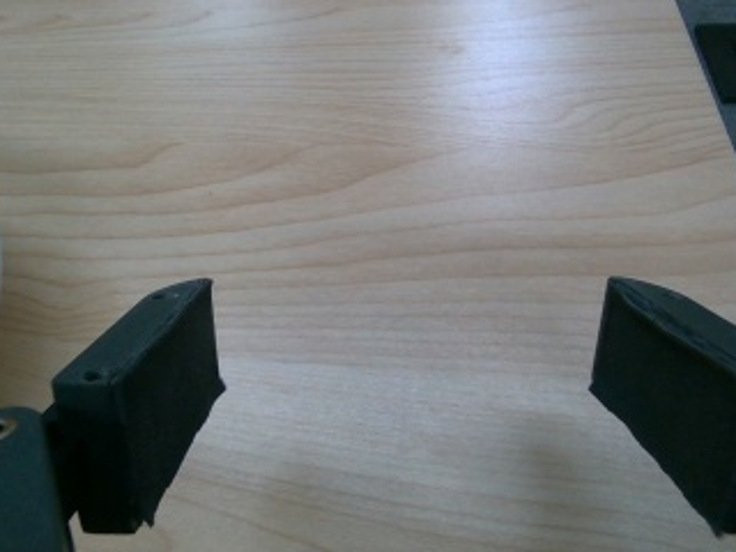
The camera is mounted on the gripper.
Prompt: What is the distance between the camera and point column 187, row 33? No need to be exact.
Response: About 0.24 m.

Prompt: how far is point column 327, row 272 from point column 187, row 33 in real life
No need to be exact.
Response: About 0.16 m.

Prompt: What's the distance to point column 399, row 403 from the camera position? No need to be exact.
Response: About 0.13 m.

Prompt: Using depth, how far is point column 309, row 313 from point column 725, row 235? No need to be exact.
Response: About 0.13 m.

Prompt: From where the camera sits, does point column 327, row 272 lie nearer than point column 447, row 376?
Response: Nope.

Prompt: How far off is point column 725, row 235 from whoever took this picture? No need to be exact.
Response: About 0.15 m.

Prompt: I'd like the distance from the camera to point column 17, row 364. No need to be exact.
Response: About 0.15 m.

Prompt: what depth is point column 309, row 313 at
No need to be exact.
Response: About 0.15 m.

